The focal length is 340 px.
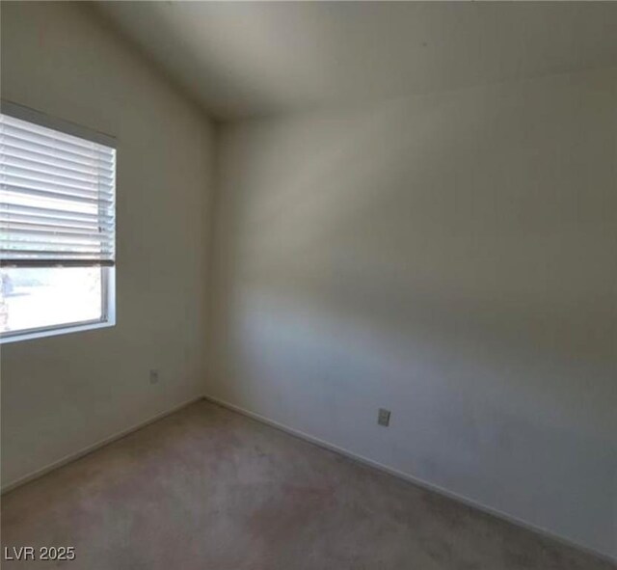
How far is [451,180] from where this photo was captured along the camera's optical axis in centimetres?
201

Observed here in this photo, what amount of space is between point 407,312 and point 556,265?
2.67 feet

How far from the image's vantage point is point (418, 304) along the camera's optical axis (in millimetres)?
2141

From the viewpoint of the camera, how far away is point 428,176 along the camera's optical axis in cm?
207

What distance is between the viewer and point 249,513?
1.84 meters

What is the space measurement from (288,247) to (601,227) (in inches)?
72.2

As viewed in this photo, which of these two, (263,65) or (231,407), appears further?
(231,407)

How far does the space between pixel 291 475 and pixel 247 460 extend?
0.32m

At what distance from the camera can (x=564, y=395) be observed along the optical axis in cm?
178

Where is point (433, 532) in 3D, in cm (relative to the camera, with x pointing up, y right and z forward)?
(-130, 66, 181)

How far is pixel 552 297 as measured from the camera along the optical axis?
5.84 ft

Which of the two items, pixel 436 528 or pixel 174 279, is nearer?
pixel 436 528

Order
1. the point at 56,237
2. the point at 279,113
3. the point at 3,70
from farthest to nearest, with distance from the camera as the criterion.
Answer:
the point at 279,113
the point at 56,237
the point at 3,70

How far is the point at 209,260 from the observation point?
304 centimetres

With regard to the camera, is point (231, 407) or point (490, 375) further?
point (231, 407)

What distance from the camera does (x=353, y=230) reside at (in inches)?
91.9

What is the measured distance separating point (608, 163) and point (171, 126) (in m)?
2.67

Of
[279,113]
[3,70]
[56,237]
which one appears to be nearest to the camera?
[3,70]

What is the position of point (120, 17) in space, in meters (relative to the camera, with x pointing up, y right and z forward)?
(1.54, -1.08, 1.98)

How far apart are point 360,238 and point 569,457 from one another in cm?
166

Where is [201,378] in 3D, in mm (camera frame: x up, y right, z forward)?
(-846, -972, 3115)

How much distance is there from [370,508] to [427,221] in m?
1.70

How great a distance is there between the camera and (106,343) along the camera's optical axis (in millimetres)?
2297
